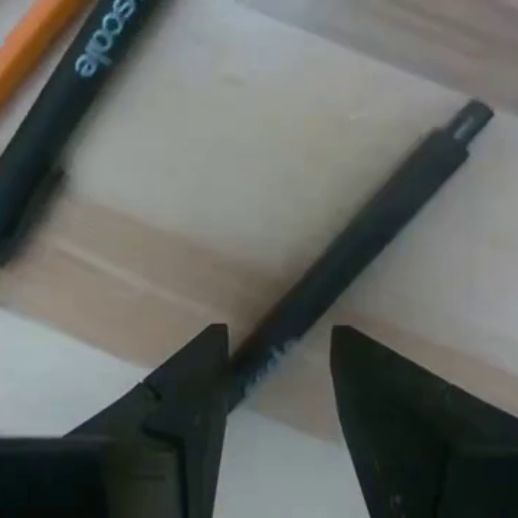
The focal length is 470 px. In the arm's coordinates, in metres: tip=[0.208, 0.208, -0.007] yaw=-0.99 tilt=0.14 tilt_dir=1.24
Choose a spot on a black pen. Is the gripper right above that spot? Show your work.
Black pen: pixel (364, 239)
Going straight down, the gripper lands at: (283, 334)
Error right in the image: about 0.019 m
Error up in the image: about 0.023 m
Image right, in the arm's axes = (cos(yaw), sin(yaw)) = (cos(-0.99), sin(-0.99)) = (0.549, -0.836)
Image up, in the arm's axes = (-sin(yaw), cos(yaw)) = (0.836, 0.549)
Move = error right * image right + error up * image up = 0.019 * (0.549, -0.836) + 0.023 * (0.836, 0.549) = (0.030, -0.003) m
Target = tip + move = (0.208, 0.208) + (0.030, -0.003) = (0.238, 0.205) m
Length of the move = sqrt(0.030^2 + (-0.003)^2) = 0.030 m
Lined up (within 0.02 m)? 0.030 >= 0.02, so no
